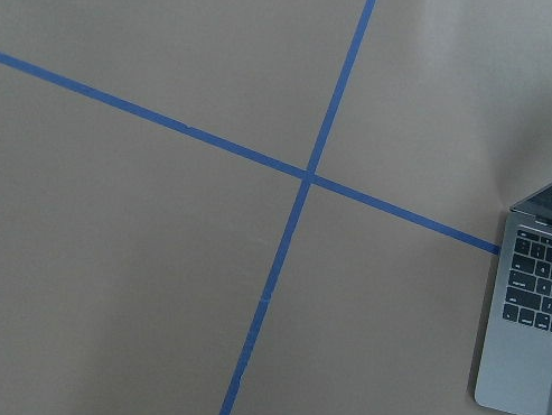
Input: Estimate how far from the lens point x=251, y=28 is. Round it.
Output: Roughly 57 cm
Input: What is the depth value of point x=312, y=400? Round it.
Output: Roughly 51 cm
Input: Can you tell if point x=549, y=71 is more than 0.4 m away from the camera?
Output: Yes
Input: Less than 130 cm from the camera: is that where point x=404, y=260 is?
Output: Yes
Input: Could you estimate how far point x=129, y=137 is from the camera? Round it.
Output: Roughly 53 cm
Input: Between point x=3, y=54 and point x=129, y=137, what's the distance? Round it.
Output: Roughly 14 cm
